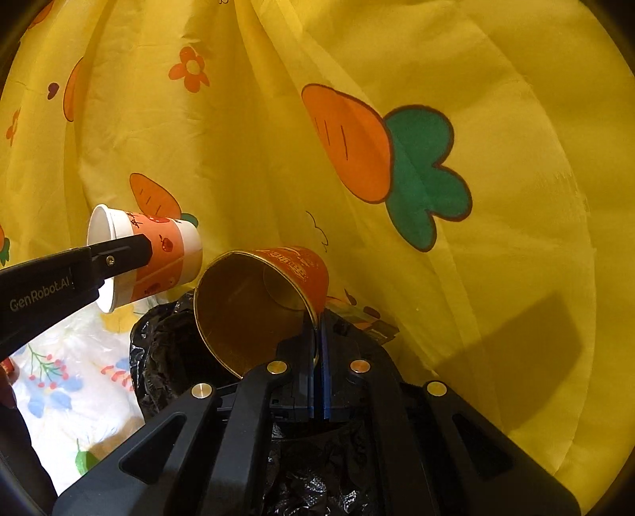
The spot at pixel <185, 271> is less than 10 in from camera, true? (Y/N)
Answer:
Y
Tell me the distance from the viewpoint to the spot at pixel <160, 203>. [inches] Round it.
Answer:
The spot at pixel <160, 203> sits about 13 in away.
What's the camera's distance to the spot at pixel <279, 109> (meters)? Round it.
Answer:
Estimated at 0.25 m.
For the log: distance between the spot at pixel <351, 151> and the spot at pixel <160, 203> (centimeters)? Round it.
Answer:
Around 33 cm.
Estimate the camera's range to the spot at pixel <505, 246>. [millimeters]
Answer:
70 mm, roughly.
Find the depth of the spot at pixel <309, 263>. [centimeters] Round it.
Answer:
Roughly 14 cm from the viewpoint.
